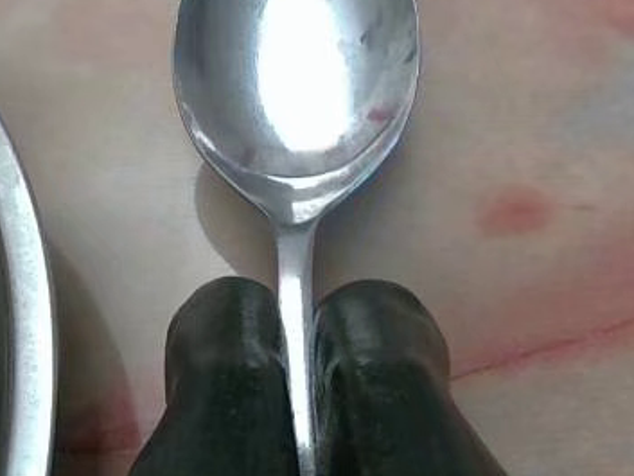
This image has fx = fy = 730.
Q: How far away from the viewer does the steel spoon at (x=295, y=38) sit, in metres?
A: 0.121 m
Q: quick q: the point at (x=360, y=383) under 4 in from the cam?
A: Yes
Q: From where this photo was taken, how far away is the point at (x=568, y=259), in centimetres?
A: 12.7 cm
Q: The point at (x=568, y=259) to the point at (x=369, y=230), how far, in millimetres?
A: 33 mm
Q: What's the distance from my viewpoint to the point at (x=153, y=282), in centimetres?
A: 12.0 cm
